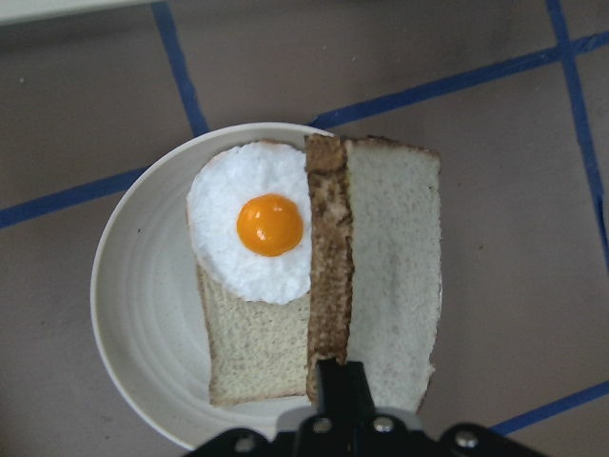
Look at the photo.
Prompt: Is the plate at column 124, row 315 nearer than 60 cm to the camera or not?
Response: yep

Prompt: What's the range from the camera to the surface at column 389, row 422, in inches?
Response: approx. 4.4 in

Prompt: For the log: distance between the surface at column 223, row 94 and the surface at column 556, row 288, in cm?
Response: approx. 25.6 cm

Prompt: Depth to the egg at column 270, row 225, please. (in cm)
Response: approx. 24.2 cm

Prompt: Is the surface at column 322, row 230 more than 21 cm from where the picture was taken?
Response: nope

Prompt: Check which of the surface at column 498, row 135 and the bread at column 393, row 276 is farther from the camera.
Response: the surface at column 498, row 135

